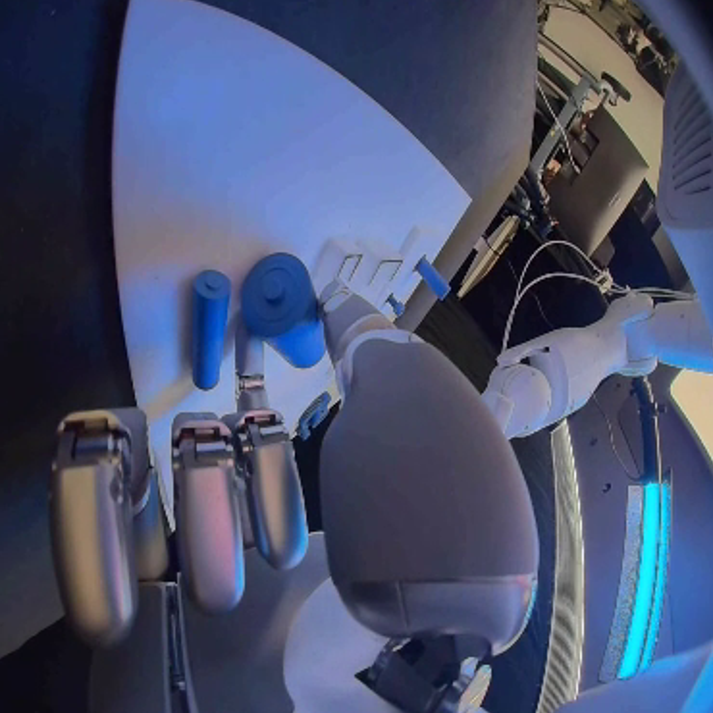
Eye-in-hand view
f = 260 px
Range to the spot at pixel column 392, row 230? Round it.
20 centimetres
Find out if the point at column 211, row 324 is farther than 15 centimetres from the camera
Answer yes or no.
no
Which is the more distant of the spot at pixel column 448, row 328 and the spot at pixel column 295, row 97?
the spot at pixel column 448, row 328
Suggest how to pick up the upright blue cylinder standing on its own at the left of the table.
Pinch it gently around its sides and lift straight up.
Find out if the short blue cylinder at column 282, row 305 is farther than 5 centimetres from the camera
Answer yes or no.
yes
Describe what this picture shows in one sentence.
A robot hand with metallic fingers and a large grey thumb holds a round-topped blue piece above a white table, with other blue pieces and white slotted parts nearby.
